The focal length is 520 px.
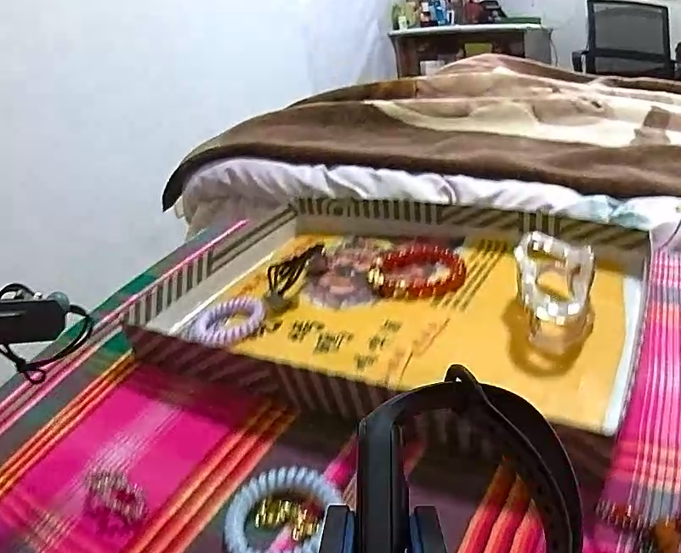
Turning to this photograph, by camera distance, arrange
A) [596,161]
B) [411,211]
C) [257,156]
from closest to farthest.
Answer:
[411,211], [596,161], [257,156]

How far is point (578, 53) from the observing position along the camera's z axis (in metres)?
2.401

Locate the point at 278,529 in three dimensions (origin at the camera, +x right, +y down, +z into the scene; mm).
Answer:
(-29, 110, 210)

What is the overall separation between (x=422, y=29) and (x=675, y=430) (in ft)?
8.762

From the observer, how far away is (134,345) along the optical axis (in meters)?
0.357

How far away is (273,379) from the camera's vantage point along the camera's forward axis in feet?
0.917

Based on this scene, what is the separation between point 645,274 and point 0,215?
143.9cm

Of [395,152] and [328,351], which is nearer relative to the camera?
[328,351]

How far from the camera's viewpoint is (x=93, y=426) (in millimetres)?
303

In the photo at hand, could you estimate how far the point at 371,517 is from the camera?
10.6 centimetres

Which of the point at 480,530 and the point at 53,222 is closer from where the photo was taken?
the point at 480,530

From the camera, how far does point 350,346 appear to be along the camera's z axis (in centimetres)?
32.2

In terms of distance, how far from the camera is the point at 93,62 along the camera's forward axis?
1.360 meters

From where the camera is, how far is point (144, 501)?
23.8 cm

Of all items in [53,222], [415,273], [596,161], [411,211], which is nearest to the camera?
[415,273]

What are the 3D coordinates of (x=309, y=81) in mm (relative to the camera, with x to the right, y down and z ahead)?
(-143, -855, 2161)

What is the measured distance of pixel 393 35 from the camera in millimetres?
2563

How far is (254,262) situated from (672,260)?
0.360 metres

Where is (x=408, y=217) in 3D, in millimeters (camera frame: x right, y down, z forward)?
(59, -53, 460)

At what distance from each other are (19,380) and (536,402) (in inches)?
15.61

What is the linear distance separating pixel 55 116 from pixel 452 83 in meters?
1.071

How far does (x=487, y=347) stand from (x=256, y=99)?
6.046ft

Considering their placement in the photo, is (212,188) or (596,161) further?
(212,188)
